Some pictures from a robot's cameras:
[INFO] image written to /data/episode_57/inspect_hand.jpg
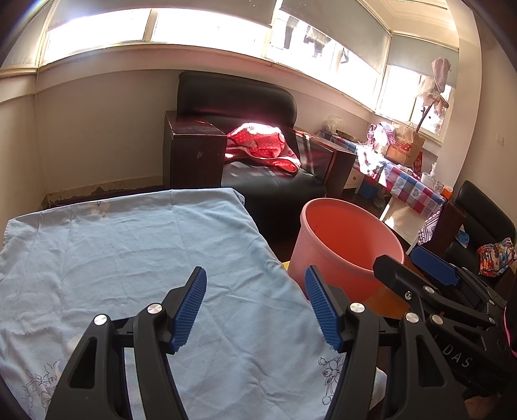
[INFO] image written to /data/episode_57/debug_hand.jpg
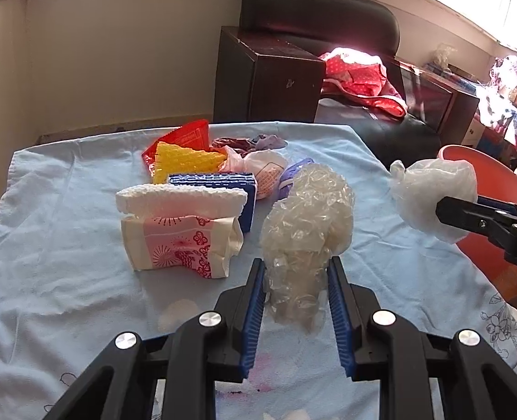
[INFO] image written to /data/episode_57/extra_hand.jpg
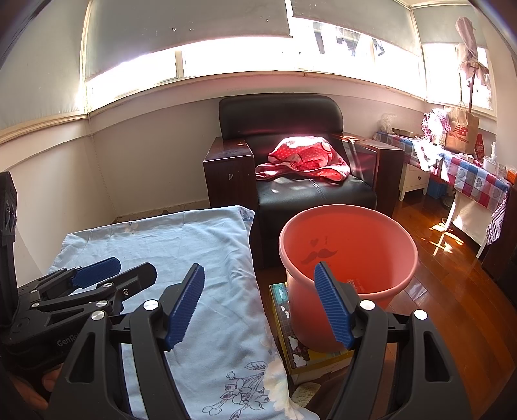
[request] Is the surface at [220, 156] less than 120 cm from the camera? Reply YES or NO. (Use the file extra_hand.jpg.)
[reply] YES
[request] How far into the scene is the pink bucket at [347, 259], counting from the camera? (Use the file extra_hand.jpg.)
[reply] 39.7 cm
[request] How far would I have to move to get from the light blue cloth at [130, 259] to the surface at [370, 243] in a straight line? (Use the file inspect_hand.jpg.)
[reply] 47.4 cm
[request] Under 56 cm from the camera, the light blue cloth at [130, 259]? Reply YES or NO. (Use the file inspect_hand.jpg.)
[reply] YES
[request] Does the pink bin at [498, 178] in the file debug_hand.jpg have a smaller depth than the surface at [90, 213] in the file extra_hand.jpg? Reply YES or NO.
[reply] YES
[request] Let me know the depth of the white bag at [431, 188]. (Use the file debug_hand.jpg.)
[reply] 16.1 cm
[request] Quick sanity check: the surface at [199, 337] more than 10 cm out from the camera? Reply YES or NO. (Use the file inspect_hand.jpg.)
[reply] YES
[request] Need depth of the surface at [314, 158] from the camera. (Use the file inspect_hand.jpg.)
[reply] 99.4 cm
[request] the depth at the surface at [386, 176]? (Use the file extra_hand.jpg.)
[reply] 77.7 cm
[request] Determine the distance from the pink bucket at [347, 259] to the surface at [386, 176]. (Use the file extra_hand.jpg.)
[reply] 60.3 cm
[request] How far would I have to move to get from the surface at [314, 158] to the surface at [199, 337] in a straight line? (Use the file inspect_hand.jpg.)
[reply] 100.3 cm
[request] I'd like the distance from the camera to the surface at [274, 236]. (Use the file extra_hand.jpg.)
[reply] 81.7 cm
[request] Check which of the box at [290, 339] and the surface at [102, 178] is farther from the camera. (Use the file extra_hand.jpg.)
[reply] the surface at [102, 178]
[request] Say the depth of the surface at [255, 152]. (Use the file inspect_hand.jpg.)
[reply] 99.7 cm
